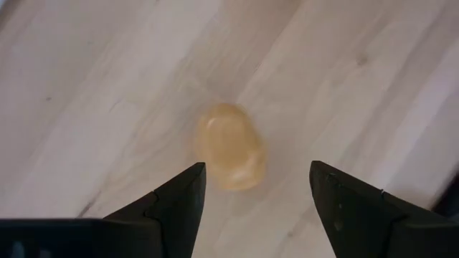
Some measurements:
> What is the projected distance from the fingertips to the tan potato at <229, 146> along the approach direction?
3.2 cm
